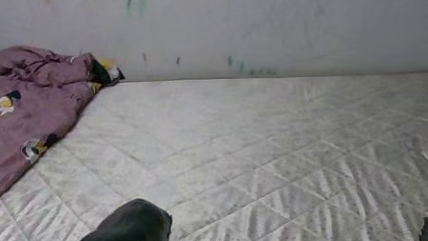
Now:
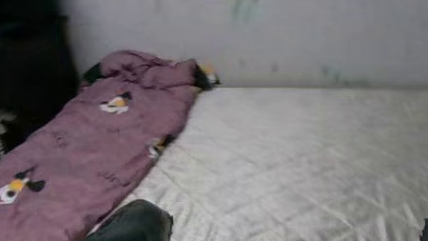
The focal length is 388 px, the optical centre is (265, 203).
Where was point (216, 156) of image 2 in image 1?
[99, 154]
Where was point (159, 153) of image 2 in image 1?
[39, 155]
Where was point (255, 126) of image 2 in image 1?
[148, 120]
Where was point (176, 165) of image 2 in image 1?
[55, 166]
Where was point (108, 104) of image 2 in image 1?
out of view
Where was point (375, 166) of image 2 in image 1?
[257, 155]
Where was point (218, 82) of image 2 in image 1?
[121, 77]
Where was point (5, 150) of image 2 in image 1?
out of view
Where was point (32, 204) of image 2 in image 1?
out of view
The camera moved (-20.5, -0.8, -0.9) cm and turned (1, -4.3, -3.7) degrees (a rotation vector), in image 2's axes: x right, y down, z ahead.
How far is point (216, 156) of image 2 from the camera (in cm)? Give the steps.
Same point in image 1: (99, 154)
Lens distortion: small
Without the rotation = (99, 154) rotated by (-1, 4.3, 3.7) degrees = (136, 153)
Parallax in x = 136 − 216 = -80 px
Pixels from centre = 136 − 265 = -129 px
Depth = (focal length × move right − pixels from centre × move ahead) / parallax = (388 × (-20.5) − (-129) × (-0.9)) / (-80) = (-7954 − 116.1) / (-80) = -8070.1 / (-80) = 100.9 cm
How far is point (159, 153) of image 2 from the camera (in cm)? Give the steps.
Same point in image 1: (39, 155)
Lens distortion: small
Without the rotation = (39, 155) rotated by (-1, 4.3, 3.7) degrees = (80, 151)
Parallax in x = 80 − 159 = -79 px
Pixels from centre = 80 − 265 = -185 px
Depth = (focal length × move right − pixels from centre × move ahead) / parallax = (388 × (-20.5) − (-185) × (-0.9)) / (-79) = (-7954 − 166.5) / (-79) = -8120.5 / (-79) = 102.8 cm
